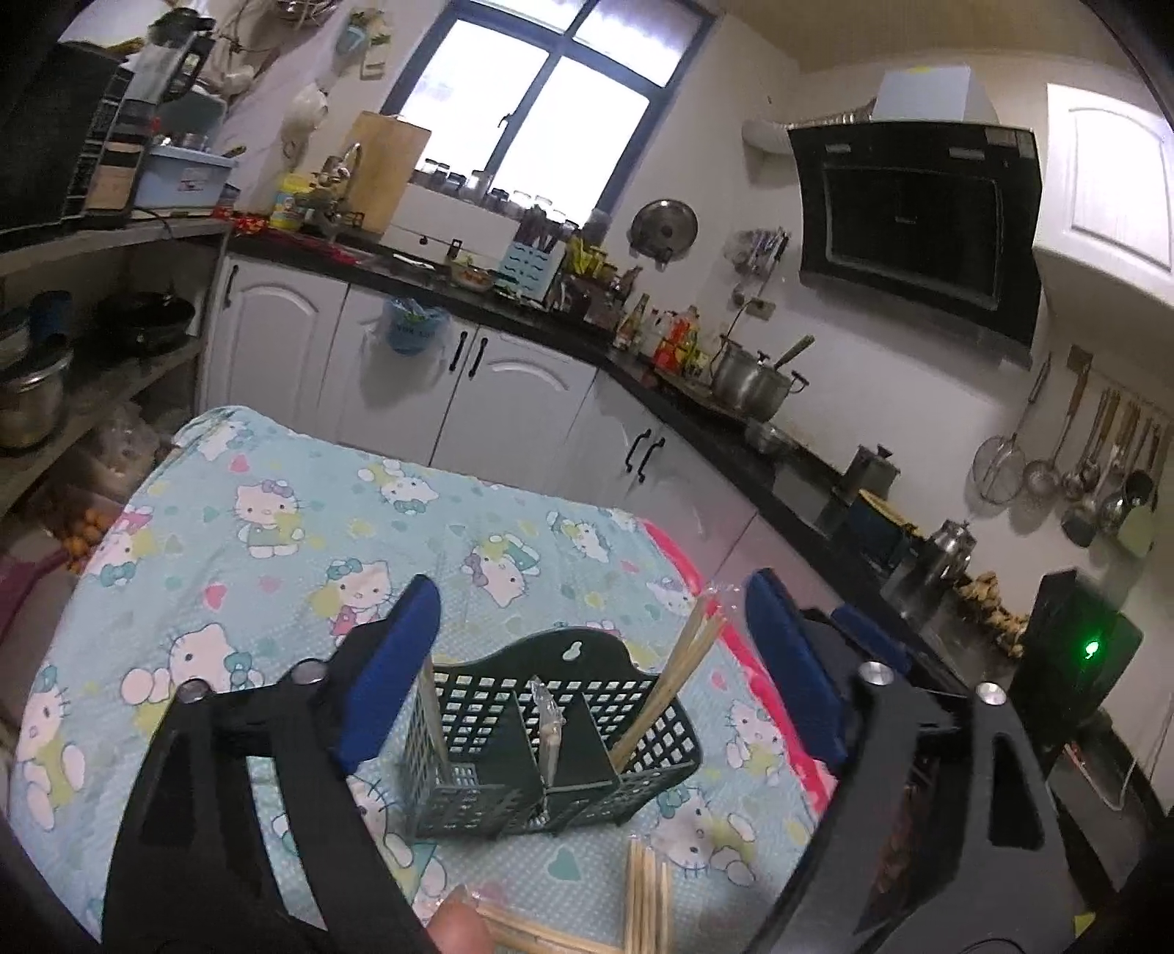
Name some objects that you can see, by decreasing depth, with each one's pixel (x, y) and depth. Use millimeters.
metal pot lid: [663, 230]; 1741 mm
wooden cutting board: [392, 147]; 1275 mm
stainless steel pot: [749, 385]; 1172 mm
metal kettle: [946, 555]; 656 mm
dark green plastic basket: [496, 788]; 184 mm

